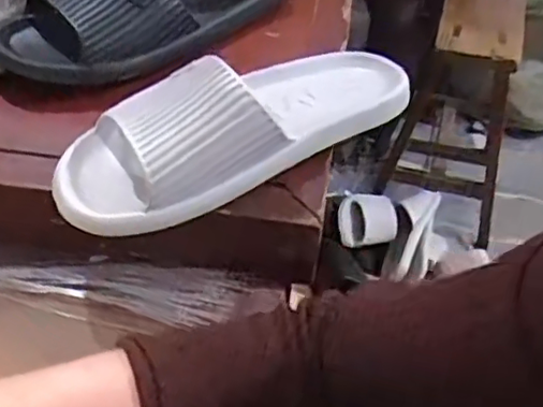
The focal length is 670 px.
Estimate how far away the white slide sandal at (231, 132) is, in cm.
45.8
